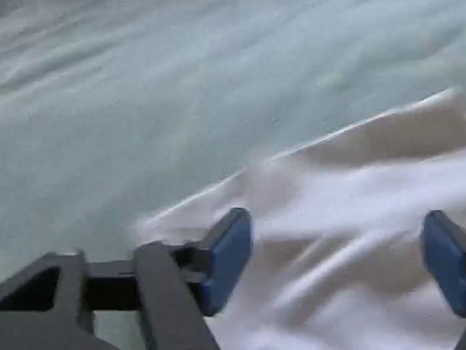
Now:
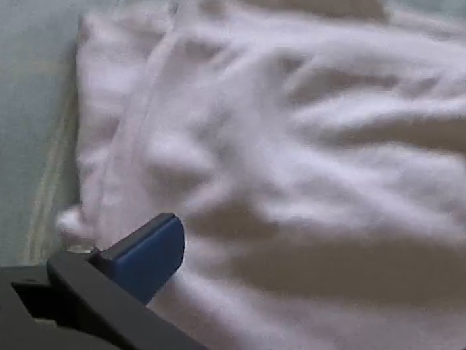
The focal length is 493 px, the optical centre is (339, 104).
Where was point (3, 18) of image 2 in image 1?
[45, 229]
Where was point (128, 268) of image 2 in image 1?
on the gripper
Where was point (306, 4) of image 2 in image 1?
[392, 141]
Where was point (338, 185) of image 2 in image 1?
out of view
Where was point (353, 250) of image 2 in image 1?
out of view
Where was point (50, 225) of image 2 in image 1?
out of view
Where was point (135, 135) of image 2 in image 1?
out of view
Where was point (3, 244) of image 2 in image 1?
out of view
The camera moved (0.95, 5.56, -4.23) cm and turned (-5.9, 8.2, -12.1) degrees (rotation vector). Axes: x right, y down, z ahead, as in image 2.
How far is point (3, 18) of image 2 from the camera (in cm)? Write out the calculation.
Match in image 1: (45, 229)
Lens distortion: too large to triangulate
Depth: about 22.9 cm
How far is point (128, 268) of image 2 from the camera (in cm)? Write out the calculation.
Match in image 1: it moves with the camera, so can't triangulate
Depth: about 9.9 cm
